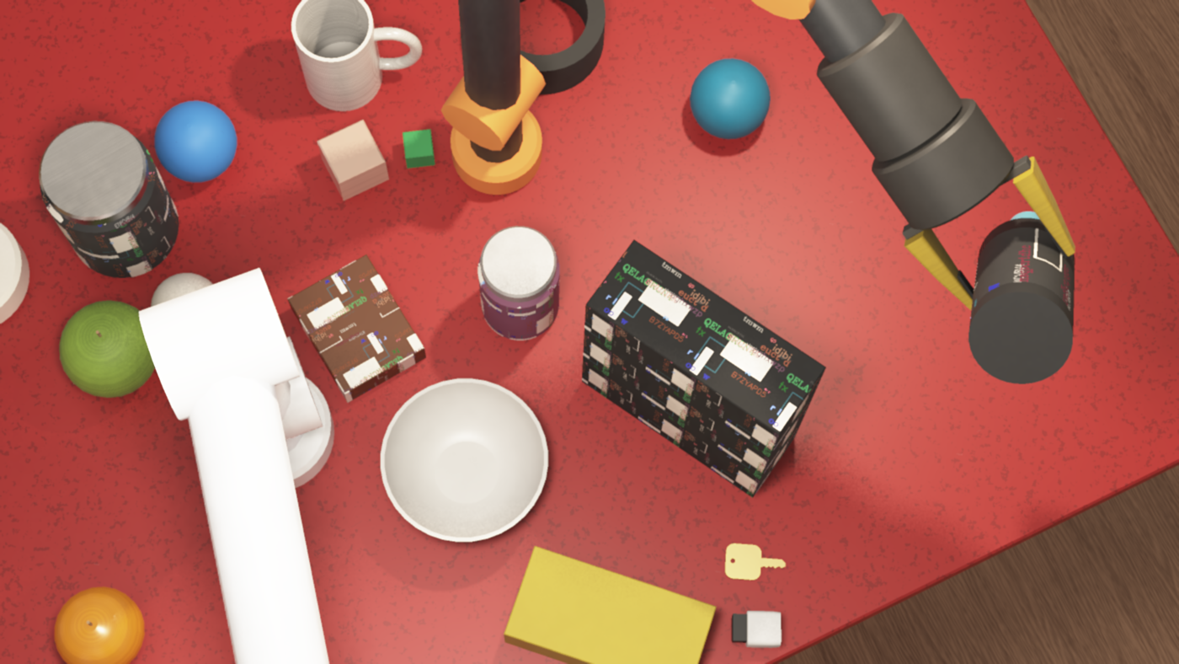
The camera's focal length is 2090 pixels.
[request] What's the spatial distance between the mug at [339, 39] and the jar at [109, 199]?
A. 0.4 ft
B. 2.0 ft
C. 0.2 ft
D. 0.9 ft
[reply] D
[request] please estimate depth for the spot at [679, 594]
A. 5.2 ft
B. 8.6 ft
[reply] A
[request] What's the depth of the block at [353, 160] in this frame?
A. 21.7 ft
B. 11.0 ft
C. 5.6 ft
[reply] C
